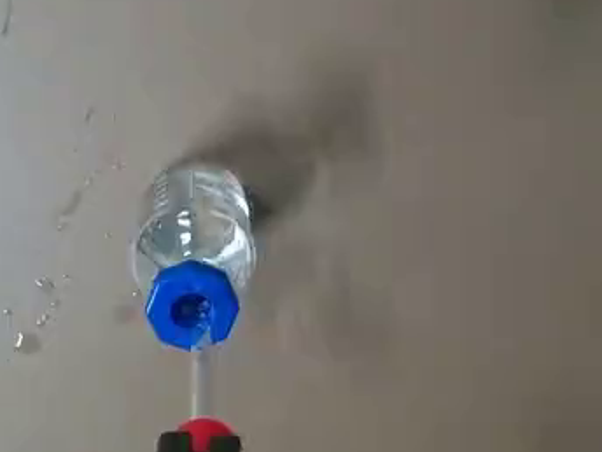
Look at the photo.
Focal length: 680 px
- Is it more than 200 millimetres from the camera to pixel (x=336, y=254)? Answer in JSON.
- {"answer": true}
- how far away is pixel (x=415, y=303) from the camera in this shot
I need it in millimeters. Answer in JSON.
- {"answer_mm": 400}
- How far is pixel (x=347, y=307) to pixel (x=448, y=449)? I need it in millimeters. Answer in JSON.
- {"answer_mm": 133}
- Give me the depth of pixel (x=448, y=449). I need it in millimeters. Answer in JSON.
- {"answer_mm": 449}
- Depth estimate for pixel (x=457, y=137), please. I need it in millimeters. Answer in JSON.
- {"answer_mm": 362}
